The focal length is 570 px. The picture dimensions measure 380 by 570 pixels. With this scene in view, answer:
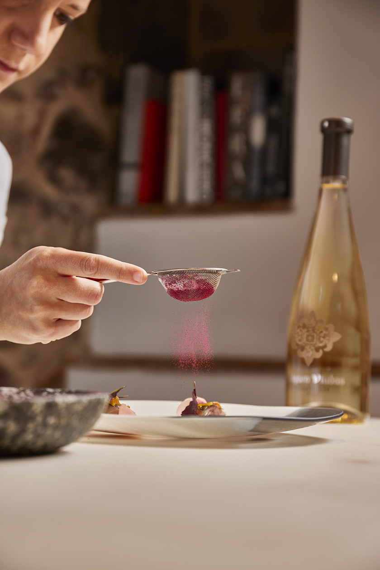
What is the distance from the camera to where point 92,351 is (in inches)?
61.9

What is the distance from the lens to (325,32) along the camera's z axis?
133 centimetres

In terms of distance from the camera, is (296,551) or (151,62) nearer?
(296,551)

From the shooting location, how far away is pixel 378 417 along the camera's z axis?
1.21 metres

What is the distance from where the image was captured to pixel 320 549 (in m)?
0.25

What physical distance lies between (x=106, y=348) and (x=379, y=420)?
0.88 m

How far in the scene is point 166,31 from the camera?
1.64 m

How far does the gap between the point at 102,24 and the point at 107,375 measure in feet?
3.28

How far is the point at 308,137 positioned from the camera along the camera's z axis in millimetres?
1338

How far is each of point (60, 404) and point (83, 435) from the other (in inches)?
2.3

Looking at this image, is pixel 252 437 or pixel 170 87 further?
pixel 170 87

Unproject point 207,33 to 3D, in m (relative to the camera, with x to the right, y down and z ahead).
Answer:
(0.05, -0.72, 1.63)

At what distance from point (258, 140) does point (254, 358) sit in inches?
20.3

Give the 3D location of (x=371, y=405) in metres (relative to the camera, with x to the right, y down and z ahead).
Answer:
(0.39, 0.26, 1.23)

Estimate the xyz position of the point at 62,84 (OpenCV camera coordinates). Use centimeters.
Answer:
(-35, -56, 158)

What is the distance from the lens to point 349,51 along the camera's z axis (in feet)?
4.31

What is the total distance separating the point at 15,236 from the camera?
60.1 inches

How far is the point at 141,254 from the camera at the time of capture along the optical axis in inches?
60.2

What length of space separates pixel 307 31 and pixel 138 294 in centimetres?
77

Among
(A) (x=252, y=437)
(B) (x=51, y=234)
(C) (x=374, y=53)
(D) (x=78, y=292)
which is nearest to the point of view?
(A) (x=252, y=437)

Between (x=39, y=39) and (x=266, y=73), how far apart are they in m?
0.58

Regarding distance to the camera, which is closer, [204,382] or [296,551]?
[296,551]

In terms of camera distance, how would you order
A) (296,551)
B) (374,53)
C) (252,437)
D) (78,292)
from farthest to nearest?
(374,53), (78,292), (252,437), (296,551)
